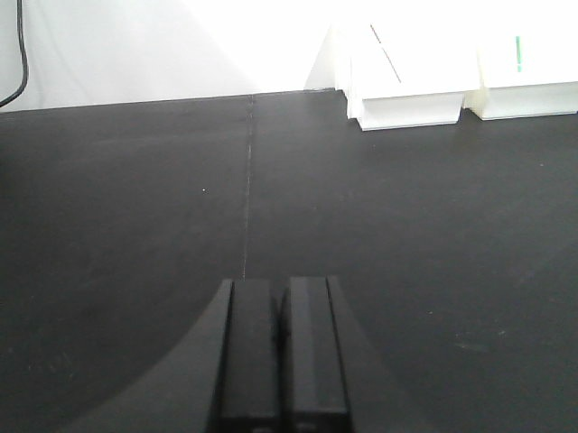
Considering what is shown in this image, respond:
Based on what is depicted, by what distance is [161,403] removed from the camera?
69mm

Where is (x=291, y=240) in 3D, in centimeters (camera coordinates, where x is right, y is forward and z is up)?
(1.2, 40.4, -4.1)

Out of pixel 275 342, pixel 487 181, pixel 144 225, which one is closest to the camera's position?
pixel 275 342

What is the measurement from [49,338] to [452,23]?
26.19 inches

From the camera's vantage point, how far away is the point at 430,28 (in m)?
0.655

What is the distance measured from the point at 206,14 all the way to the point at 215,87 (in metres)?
0.120

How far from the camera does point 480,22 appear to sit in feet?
2.425

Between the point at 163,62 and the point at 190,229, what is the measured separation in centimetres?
43.8

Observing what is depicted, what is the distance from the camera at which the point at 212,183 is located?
51.0 cm

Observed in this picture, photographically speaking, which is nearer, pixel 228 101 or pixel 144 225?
pixel 144 225

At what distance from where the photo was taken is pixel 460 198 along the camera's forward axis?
0.446 metres

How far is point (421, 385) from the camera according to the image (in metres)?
0.268

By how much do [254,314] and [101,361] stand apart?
244 mm

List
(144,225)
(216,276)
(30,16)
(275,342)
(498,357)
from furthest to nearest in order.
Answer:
1. (30,16)
2. (144,225)
3. (216,276)
4. (498,357)
5. (275,342)

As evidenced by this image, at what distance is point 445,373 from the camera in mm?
275

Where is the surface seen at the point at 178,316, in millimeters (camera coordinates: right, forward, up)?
(-73, 330, -89)

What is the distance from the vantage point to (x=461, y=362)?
28.1 cm

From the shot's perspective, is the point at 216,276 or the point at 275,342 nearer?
the point at 275,342

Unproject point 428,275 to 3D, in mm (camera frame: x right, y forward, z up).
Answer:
(118, 351, -63)

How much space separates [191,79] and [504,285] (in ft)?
2.006

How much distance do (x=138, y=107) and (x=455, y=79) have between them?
0.501 metres

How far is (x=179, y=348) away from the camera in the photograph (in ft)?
0.285
